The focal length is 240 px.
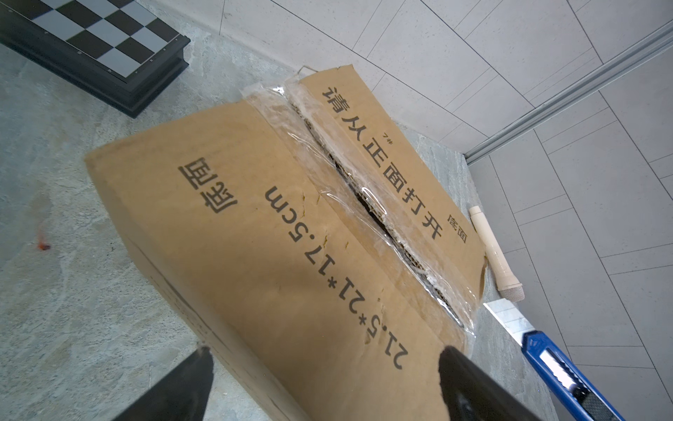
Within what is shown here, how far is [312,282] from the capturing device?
4.85 inches

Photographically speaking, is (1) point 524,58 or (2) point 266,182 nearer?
(2) point 266,182

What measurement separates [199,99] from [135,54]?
7.8 cm

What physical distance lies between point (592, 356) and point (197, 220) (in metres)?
0.852

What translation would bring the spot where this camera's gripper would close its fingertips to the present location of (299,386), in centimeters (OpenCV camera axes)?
(-1.1, 1.6, 1.0)

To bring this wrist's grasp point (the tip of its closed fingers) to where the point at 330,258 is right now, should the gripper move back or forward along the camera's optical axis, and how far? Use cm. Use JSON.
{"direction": "forward", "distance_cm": 3.9}

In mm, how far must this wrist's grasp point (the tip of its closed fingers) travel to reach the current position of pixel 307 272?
41

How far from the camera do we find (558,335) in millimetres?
591

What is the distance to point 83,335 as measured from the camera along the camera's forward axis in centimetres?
19.9

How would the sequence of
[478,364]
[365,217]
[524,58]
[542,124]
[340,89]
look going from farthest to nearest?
[542,124]
[524,58]
[478,364]
[340,89]
[365,217]

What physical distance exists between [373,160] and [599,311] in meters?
0.732

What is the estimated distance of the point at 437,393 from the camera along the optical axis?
14.1cm

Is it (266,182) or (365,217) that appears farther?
(365,217)

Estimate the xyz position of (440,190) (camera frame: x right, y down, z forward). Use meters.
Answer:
(0.107, -0.029, 0.219)

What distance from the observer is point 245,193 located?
11.9cm

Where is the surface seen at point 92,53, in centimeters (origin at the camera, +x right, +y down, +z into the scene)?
(-24.5, -16.9, 24.7)

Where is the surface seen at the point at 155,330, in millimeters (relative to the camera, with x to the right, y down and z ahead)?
(-163, 95, 224)

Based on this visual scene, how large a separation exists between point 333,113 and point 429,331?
15.6 cm

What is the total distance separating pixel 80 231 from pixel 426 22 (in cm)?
60.2

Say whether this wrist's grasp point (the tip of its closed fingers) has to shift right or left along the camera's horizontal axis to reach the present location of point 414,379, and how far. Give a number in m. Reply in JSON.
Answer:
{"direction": "right", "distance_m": 0.052}

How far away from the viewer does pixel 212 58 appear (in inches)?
14.81

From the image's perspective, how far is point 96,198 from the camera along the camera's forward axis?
23.6 centimetres

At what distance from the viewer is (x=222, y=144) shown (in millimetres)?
121

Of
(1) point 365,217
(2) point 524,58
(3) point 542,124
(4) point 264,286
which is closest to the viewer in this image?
(4) point 264,286

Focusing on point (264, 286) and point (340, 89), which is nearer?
point (264, 286)

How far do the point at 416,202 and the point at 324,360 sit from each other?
0.131m

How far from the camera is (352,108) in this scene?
18.7 cm
